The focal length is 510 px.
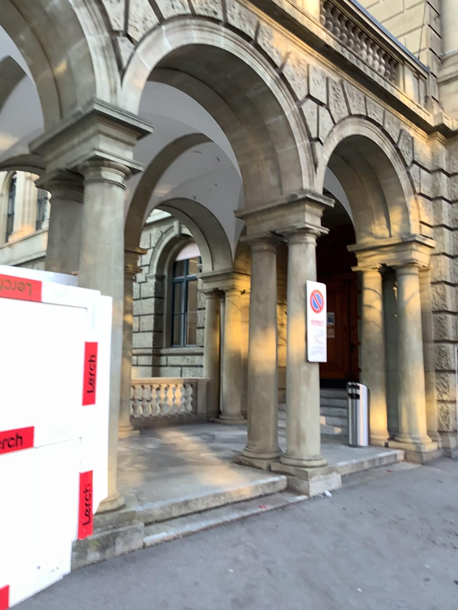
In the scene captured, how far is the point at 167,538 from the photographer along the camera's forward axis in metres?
4.32

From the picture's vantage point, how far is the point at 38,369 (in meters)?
3.53

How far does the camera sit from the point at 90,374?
13.1ft

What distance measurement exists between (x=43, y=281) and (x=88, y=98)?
6.22ft

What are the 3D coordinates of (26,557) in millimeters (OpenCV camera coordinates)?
(-1358, 1747, 3416)

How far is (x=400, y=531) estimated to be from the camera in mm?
4570

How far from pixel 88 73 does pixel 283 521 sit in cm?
452

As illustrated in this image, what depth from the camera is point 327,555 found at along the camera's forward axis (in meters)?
4.05

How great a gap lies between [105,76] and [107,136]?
1.83ft

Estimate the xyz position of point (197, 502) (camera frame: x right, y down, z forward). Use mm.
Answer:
(-288, 1958, 4855)

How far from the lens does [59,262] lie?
189 inches

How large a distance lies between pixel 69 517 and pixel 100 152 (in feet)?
9.82

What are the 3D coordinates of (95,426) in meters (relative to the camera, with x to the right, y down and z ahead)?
(-1.06, 1.03, 4.07)

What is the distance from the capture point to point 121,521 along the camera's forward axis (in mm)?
4172

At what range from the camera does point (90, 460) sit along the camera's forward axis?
402cm

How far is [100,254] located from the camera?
4.35 metres

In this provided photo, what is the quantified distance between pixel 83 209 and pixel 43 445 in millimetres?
2050
